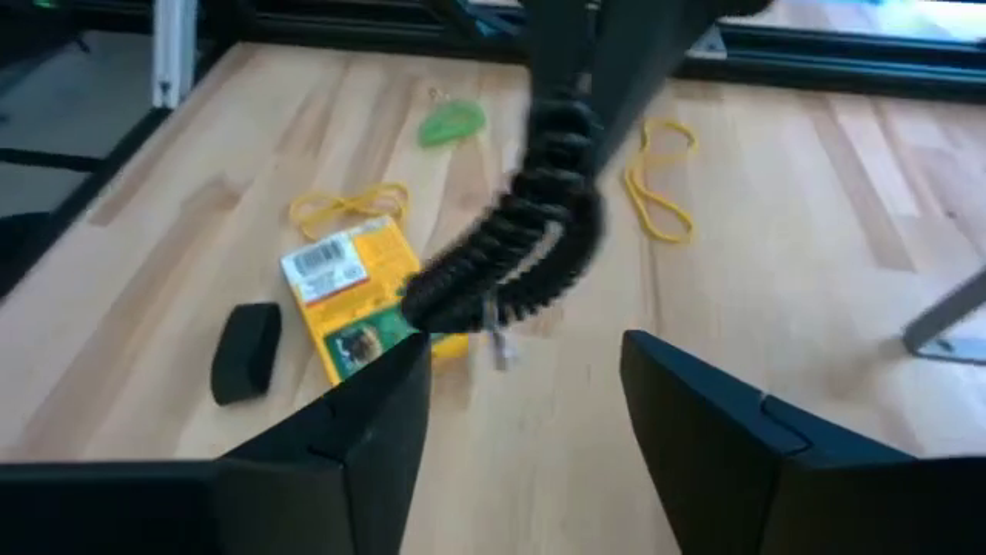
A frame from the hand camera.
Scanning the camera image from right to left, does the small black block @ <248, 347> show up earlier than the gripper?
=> no
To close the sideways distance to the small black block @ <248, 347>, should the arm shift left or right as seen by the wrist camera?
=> left
